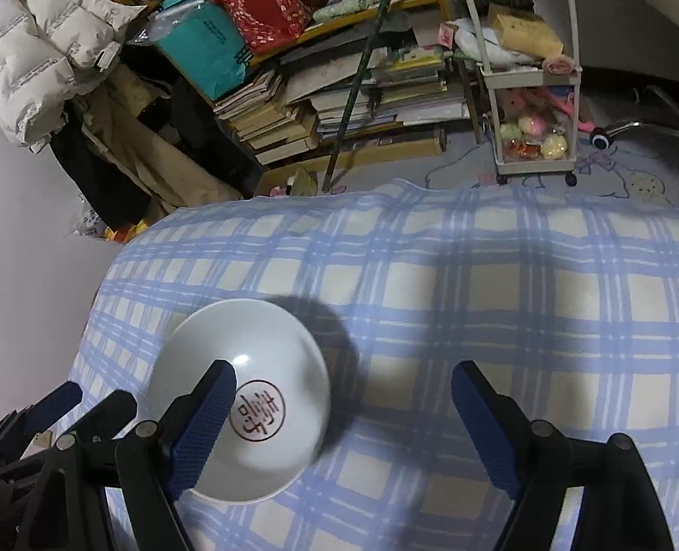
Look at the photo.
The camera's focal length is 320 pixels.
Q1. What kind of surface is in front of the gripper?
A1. A surface covered with a checked cloth

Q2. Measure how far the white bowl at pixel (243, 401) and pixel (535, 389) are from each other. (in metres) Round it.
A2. ~0.17 meters.

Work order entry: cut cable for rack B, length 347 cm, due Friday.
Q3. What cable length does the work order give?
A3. 347 cm

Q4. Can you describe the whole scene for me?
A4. A gripper with two dark fingers is over a blue and white checked cloth, with a white bowl near its left finger. Behind the cloth are stacks of books and papers on a low shelf, and a small white wheeled cart holding assorted items. Clothes, including a puffy white one, hang at the upper left.

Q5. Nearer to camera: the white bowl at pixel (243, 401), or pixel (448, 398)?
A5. Pixel (448, 398).

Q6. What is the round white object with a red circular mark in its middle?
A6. A bowl

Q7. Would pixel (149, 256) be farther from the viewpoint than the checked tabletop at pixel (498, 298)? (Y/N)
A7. Y.

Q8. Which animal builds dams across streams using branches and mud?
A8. The beaver

